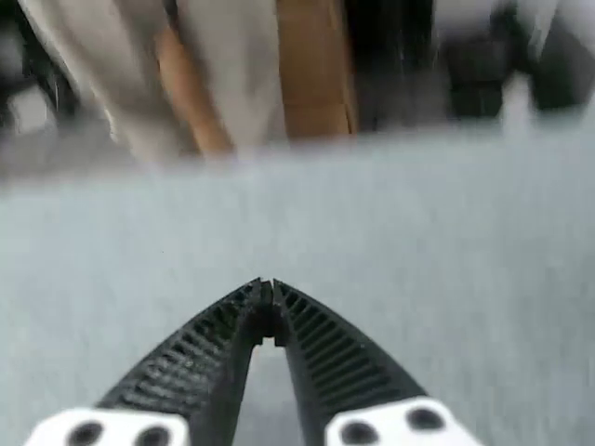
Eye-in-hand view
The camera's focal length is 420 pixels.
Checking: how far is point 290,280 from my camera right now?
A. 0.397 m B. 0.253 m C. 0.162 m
A
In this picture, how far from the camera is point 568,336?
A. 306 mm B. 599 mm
A
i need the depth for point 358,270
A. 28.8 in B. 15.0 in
B
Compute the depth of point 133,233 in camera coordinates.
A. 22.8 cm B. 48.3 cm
B
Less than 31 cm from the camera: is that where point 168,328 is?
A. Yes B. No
B
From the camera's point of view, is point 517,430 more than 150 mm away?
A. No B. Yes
B
